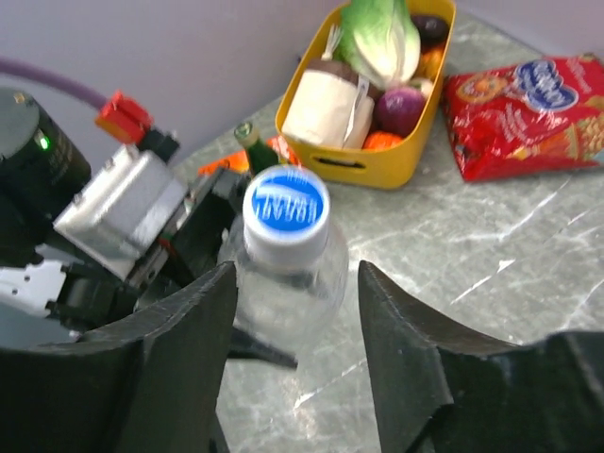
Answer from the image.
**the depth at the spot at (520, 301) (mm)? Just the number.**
441

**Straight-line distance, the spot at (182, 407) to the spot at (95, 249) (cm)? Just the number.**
10.7

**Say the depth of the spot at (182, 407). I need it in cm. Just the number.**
8.8

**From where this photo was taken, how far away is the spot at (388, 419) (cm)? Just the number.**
9.0

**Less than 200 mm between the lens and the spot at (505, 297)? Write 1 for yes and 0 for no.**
0

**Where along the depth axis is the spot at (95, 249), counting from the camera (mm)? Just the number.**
166

